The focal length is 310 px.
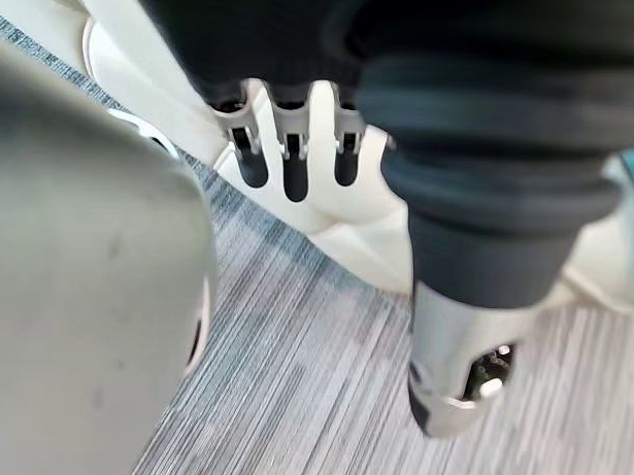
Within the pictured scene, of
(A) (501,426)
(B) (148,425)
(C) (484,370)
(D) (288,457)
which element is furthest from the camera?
(A) (501,426)

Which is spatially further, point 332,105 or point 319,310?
point 319,310

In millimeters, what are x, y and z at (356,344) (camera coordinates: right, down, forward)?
(89, 241, 692)

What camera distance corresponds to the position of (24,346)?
4.46 inches

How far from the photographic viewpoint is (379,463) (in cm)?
69.6

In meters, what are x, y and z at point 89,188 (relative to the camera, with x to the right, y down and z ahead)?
(-0.093, -0.020, 0.131)

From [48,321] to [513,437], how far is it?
121.0 centimetres

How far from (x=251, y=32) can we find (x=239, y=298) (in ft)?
1.835

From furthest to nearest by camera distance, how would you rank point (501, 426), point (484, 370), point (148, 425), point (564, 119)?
point (501, 426)
point (148, 425)
point (484, 370)
point (564, 119)

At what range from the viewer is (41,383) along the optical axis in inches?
4.78

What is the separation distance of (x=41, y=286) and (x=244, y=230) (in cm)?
48.8

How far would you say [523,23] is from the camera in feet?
0.141

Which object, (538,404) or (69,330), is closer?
(69,330)

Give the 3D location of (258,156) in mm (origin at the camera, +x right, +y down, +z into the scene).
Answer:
(-28, -39, 150)

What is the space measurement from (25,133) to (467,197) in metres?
0.145

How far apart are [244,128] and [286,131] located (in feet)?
0.097

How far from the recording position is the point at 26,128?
4.49 inches

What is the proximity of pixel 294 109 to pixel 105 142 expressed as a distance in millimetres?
83

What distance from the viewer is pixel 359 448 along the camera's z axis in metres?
0.675

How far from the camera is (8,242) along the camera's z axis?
10.6 cm

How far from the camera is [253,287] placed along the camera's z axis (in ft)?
1.966

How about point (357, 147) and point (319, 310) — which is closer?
point (357, 147)

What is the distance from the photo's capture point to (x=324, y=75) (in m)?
0.072
